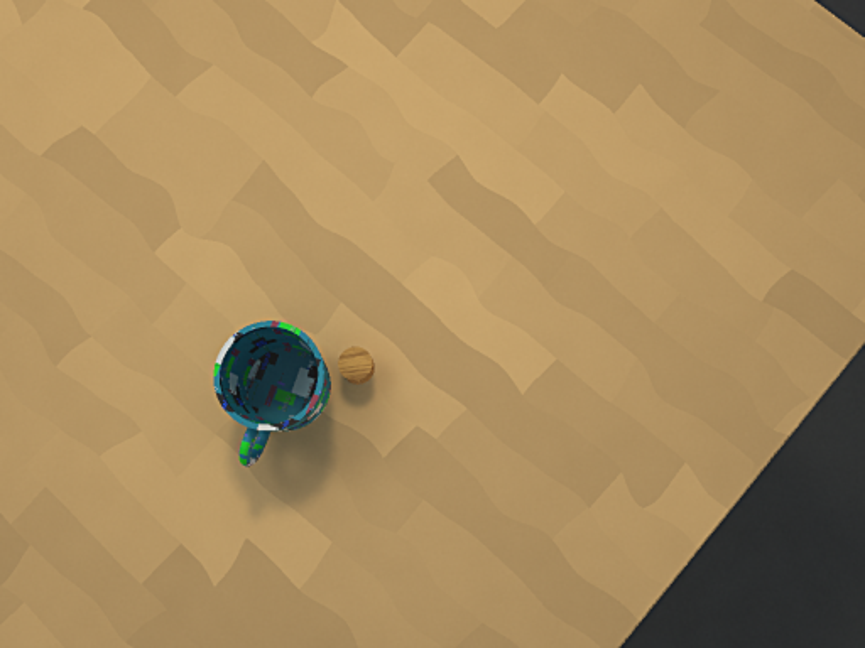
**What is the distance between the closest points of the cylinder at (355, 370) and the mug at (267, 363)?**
1.0 centimeters

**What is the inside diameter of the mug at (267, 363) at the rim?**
8.1 centimeters

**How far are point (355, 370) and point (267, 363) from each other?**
8.8 centimeters

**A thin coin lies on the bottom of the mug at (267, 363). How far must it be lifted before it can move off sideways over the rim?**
8.2 centimeters

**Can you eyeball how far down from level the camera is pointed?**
80°

